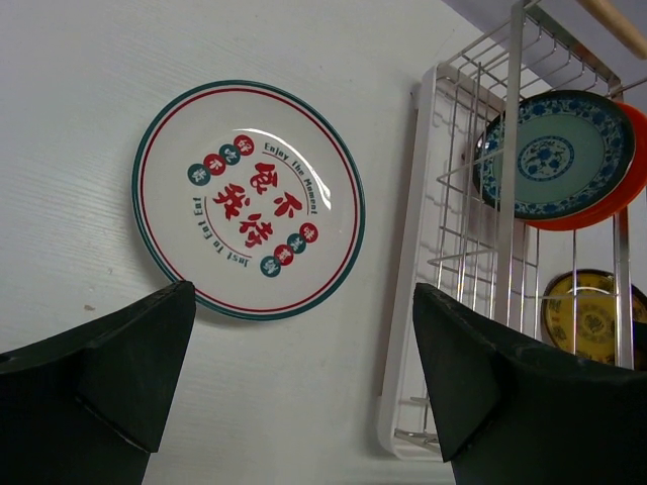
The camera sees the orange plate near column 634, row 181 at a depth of 36.7 cm.
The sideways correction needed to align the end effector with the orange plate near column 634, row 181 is 30.2 cm right.
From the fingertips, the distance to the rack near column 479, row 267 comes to 37.9 cm.
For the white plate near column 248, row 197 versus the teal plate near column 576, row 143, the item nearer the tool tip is the white plate.
